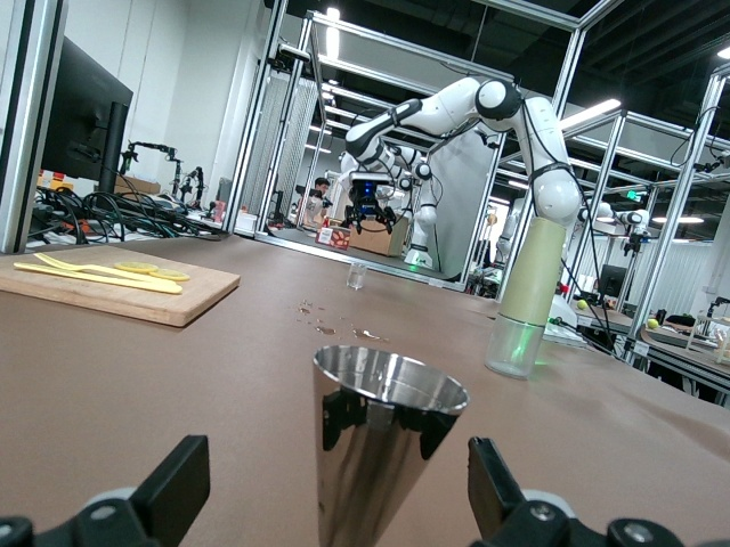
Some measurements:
State the distance between the gripper fingertips and the metal jigger @ (386, 409). (Unit: cm) A rough figure will do. Leave out the unit. -> 4
